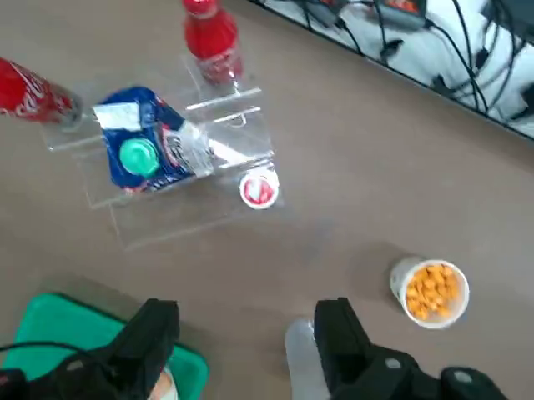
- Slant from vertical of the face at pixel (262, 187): 88 degrees
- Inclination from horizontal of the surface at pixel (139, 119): 27 degrees
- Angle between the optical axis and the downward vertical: 5 degrees
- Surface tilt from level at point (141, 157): 9 degrees
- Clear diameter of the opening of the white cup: 11.0 centimetres
